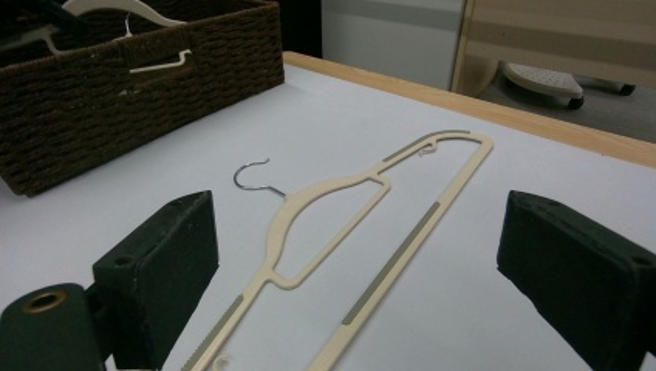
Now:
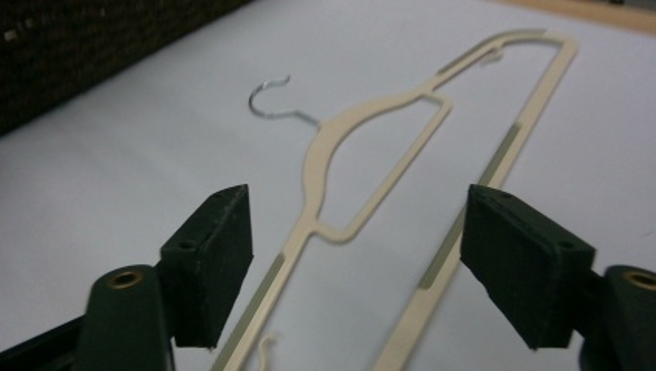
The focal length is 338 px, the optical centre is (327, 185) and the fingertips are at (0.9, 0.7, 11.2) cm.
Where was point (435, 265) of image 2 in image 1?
[357, 306]
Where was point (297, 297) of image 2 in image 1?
[249, 329]
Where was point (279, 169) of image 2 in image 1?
[249, 230]
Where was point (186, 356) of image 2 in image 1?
out of view
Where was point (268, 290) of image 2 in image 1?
[227, 322]
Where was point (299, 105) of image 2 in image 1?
[272, 182]
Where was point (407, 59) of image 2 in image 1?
[363, 148]
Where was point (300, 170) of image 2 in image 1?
[266, 232]
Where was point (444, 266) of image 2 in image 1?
[364, 307]
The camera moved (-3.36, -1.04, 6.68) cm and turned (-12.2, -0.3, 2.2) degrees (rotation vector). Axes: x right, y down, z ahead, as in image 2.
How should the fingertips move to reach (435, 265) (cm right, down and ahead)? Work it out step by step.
Match in image 1: (357, 306)
Lens distortion: small
With the camera's turn undone = (357, 306) rotated by (12.2, 0.3, -2.2) degrees = (360, 228)
Disparity in x = 360 - 435 = -75 px
Pixels from centre = 360 - 327 = 33 px
Depth = (focal length * move right - pixels from centre * move ahead) / disparity = (338 * (-3.36) - 33 * 6.68) / (-75) = (-1135.68 - 220.44) / (-75) = -1356.12 / (-75) = 18.1 cm
Right of the camera = (x - centre x) * depth / focal length = (435 - 327) * 18.1 / 338 = 5.8 cm
Down from the camera = (y - centre y) * depth / focal length = (265 - 185) * 18.1 / 338 = 4.3 cm
From the fingertips = (right, down, depth) - fingertips = (5.8, 4.3, 18.1) - (0.9, 0.7, 11.2) = (4.9, 3.6, 6.9) cm
Between the fingers? no
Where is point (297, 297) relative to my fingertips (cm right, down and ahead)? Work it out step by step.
Match in image 1: (249, 329)
Lens distortion: small
With the camera's turn undone = (249, 329) rotated by (12.2, 0.3, -2.2) degrees = (260, 252)
Disparity in y = 252 - 297 = -45 px
Pixels from centre = 252 - 185 = 67 px
Depth = (focal length * move down - pixels from centre * move ahead) / disparity = (338 * (-1.04) - 67 * 6.68) / (-45) = (-351.52 - 447.56) / (-45) = -799.08 / (-45) = 17.8 cm
Right of the camera = (x - centre x) * depth / focal length = (297 - 327) * 17.8 / 338 = -1.6 cm
Down from the camera = (y - centre y) * depth / focal length = (297 - 185) * 17.8 / 338 = 5.9 cm
From the fingertips = (right, down, depth) - fingertips = (-1.6, 5.9, 17.8) - (0.9, 0.7, 11.2) = (-2.5, 5.2, 6.6) cm
Between the fingers? no
